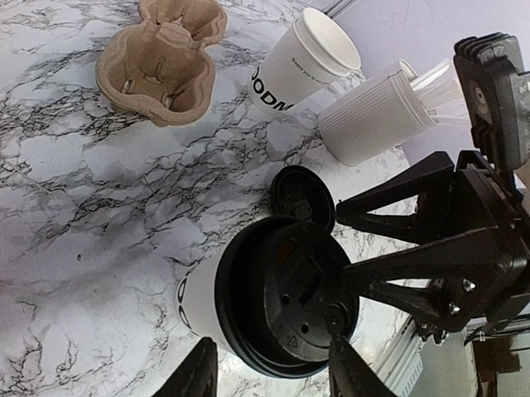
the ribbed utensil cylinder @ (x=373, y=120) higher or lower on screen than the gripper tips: higher
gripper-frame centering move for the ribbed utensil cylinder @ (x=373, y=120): 13cm to the right and 5cm up
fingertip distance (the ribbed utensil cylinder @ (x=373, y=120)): 33cm
